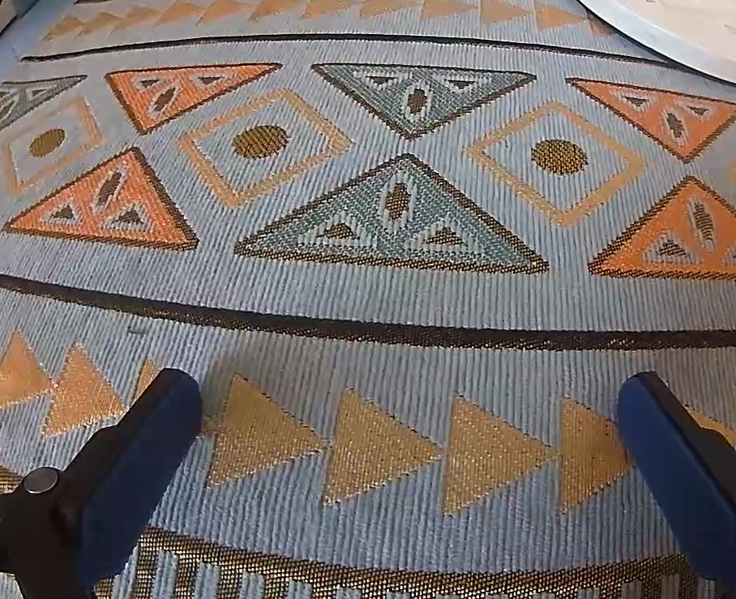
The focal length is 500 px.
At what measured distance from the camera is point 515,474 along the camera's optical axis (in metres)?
0.106

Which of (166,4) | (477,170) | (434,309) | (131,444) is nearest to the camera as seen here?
(131,444)

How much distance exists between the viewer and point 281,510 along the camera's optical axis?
0.106 metres

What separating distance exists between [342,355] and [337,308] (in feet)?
0.042

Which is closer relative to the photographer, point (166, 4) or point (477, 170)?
point (477, 170)

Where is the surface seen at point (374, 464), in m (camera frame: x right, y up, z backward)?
(0.001, -0.038, -0.110)

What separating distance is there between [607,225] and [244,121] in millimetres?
127

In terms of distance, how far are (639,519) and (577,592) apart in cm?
2.3

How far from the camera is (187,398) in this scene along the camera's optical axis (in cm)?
10.7

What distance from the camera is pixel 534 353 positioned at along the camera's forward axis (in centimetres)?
11.9

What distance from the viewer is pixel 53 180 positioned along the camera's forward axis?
0.522 ft

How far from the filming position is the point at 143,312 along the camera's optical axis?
0.131 m

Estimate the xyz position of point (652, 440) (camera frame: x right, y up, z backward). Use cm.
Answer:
(5.7, -3.1, -8.7)

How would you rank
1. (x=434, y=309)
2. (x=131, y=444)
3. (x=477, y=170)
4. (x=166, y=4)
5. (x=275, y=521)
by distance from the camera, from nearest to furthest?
(x=131, y=444) → (x=275, y=521) → (x=434, y=309) → (x=477, y=170) → (x=166, y=4)

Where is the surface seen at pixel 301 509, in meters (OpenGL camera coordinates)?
(-0.015, -0.048, -0.106)

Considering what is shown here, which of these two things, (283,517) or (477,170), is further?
(477,170)

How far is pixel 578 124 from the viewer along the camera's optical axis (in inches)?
6.14

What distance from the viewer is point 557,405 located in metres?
0.113

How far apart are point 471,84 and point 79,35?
214 mm

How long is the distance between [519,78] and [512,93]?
1.1cm

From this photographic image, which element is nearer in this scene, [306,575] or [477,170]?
[306,575]

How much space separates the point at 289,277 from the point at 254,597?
0.083 m

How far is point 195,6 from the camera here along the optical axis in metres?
0.211
